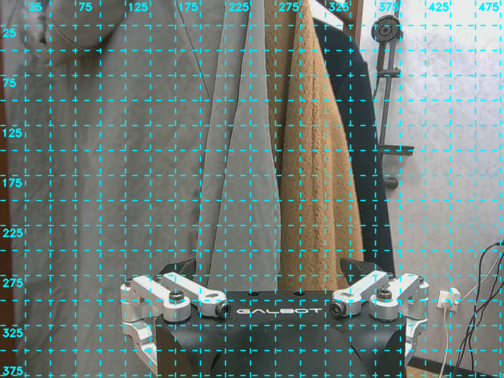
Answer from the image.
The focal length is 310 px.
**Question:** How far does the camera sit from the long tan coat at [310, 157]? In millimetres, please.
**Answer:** 235

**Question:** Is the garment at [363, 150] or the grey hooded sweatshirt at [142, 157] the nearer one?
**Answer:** grey hooded sweatshirt

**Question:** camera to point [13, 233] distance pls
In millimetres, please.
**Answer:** 298

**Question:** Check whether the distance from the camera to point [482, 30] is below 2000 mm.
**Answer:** yes

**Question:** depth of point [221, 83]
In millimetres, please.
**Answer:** 213

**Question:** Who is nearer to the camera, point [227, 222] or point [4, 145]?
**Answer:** point [227, 222]

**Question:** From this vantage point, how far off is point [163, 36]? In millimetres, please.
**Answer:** 235

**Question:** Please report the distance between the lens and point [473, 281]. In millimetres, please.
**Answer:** 1467

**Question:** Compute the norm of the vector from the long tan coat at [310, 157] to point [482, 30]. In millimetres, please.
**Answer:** 1660

